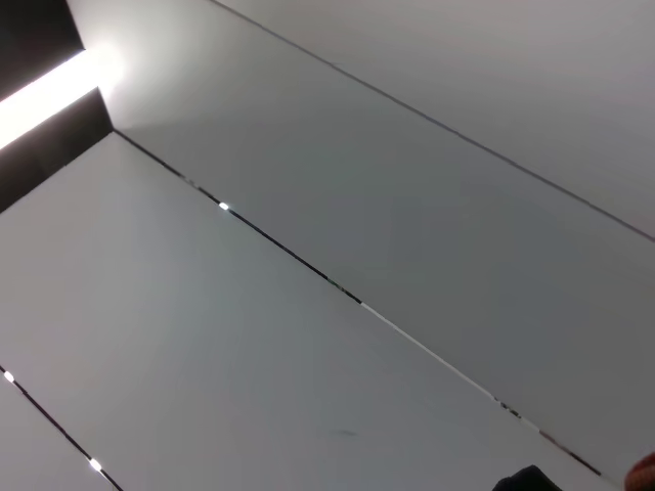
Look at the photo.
Q: Say which is nearer to the lens: the spot at (x=578, y=289) or the spot at (x=376, y=363).
A: The spot at (x=578, y=289)
Q: distance from camera to the spot at (x=176, y=192) (inches)?
A: 42.5 in
Q: Tell me: the spot at (x=420, y=441) or the spot at (x=628, y=273), which is nearer the camera?
A: The spot at (x=628, y=273)
Q: 70 in: is the spot at (x=187, y=452) farther than that from the camera?
A: No
Q: i need the depth for the spot at (x=163, y=344)
Give it in inches.
A: 36.3 in
Q: Distance of the spot at (x=578, y=289) relative to the spot at (x=163, y=344) (inches)?
A: 23.1 in
